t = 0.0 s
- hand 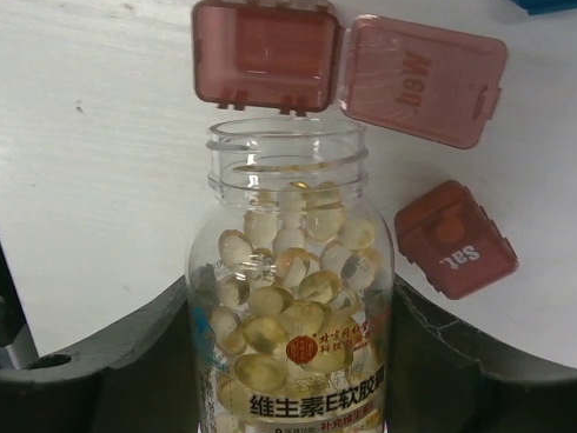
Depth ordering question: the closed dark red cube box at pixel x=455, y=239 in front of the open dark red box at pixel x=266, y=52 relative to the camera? No.
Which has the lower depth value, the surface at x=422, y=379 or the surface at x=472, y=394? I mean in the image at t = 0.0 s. The surface at x=472, y=394.
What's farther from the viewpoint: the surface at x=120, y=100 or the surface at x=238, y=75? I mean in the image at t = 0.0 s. The surface at x=120, y=100.
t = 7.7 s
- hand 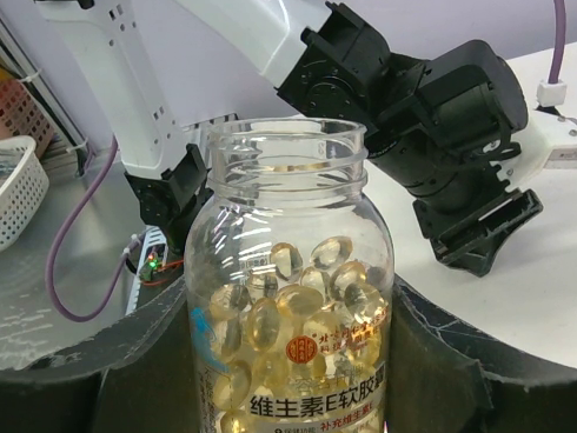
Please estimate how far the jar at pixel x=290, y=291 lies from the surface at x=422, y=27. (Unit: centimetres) Roughly 78.0 cm.
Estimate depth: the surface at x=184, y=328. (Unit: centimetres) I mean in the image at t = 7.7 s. Roughly 10.6 cm.
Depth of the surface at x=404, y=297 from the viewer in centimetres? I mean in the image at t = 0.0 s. Roughly 11.2 cm.
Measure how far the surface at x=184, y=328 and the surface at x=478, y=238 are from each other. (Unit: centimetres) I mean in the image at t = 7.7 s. Roughly 35.1 cm.
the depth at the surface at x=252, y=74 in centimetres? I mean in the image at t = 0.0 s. Roughly 12.3 cm.
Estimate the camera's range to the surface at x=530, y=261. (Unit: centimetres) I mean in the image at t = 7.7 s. Roughly 47.0 cm.
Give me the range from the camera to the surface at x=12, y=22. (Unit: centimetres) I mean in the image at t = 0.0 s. Roughly 14.3 cm.
